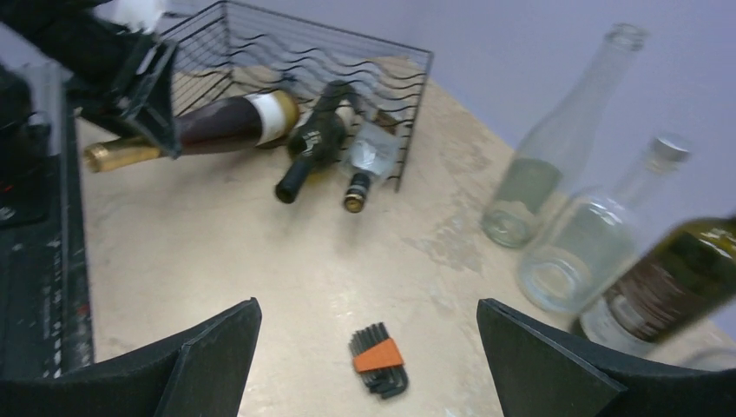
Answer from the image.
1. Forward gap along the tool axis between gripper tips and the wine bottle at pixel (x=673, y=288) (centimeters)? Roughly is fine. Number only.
11
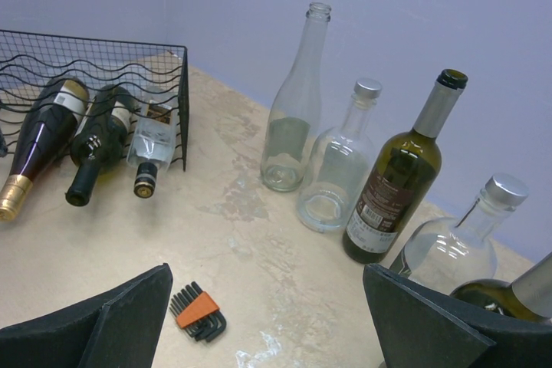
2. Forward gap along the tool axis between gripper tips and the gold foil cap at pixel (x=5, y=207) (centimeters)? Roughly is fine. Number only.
22
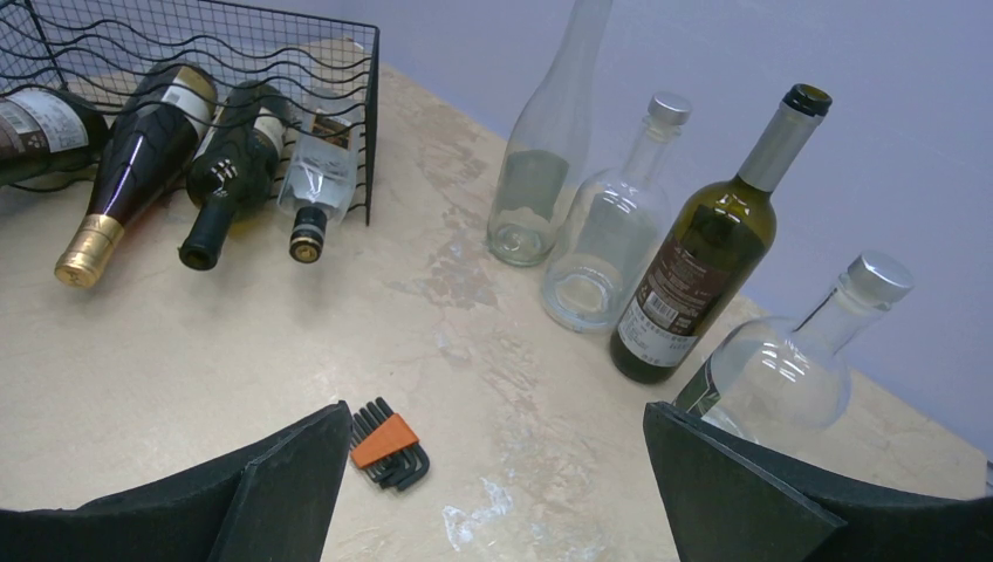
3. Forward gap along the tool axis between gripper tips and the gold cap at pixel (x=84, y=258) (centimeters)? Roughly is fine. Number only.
24
